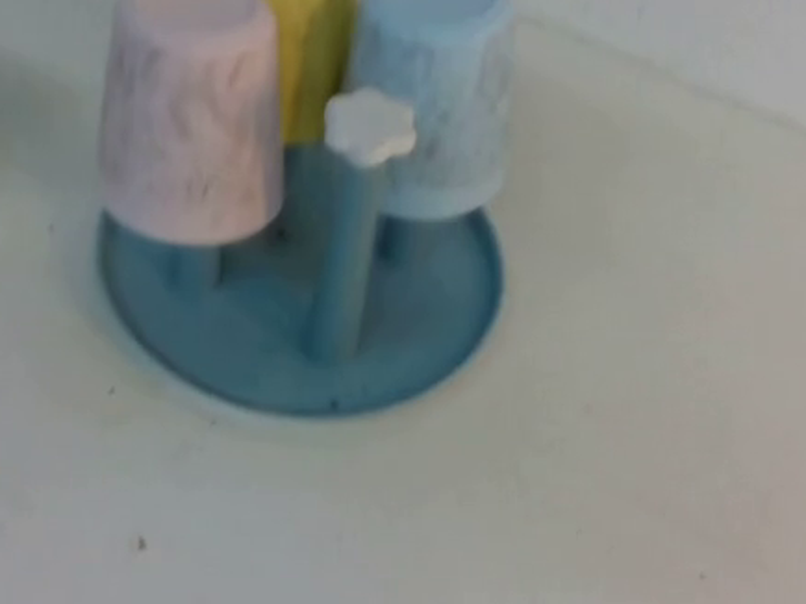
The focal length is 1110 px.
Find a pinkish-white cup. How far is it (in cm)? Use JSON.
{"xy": [191, 162], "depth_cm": 41.5}
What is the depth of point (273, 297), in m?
0.512
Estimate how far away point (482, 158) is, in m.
0.454
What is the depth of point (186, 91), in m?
0.397
